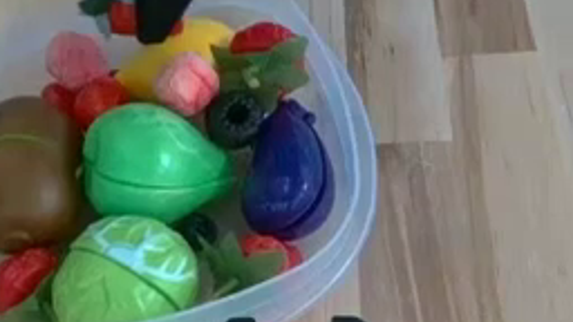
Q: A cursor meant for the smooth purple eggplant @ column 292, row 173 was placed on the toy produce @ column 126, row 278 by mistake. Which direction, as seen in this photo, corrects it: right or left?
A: right
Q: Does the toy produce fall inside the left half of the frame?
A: yes
